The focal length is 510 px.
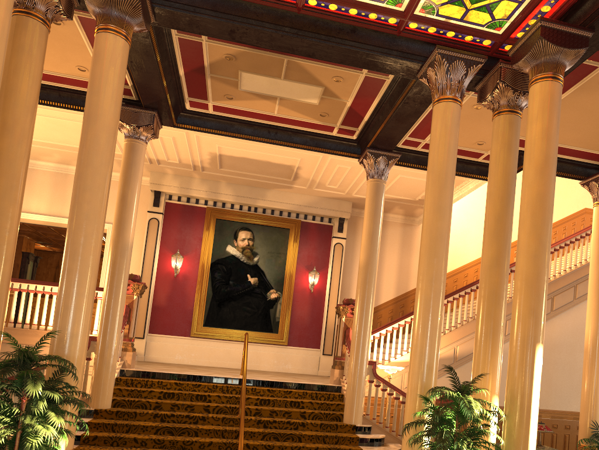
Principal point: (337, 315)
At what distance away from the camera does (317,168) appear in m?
11.6

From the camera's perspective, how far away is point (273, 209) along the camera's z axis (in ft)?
45.4

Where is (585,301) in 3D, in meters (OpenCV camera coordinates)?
(5.66, -0.33, 11.71)

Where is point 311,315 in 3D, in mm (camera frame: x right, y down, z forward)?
(-769, -7, 13932)

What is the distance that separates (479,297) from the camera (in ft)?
20.8

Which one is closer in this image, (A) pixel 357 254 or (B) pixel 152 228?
(B) pixel 152 228

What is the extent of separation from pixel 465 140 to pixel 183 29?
5.20 m

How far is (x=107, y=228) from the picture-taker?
1316cm

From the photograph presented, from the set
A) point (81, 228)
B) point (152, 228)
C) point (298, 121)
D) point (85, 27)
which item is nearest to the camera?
point (81, 228)

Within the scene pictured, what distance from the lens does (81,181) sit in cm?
530

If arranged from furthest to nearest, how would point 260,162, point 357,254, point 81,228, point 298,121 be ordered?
point 357,254 > point 260,162 > point 298,121 > point 81,228

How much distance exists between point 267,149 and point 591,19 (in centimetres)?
681

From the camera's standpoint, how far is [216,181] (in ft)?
43.3

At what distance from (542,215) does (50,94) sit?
8.24 metres

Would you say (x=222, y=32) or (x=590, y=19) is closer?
(x=590, y=19)

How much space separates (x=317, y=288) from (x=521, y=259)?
888cm

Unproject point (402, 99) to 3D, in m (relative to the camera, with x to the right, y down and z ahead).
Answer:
(0.88, -3.16, 7.43)

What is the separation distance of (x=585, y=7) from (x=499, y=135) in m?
1.53

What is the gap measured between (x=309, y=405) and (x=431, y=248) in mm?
4416

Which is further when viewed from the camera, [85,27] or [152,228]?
[152,228]

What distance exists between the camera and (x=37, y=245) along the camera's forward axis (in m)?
16.6

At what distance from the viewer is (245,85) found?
7.99 meters

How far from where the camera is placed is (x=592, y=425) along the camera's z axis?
873 centimetres
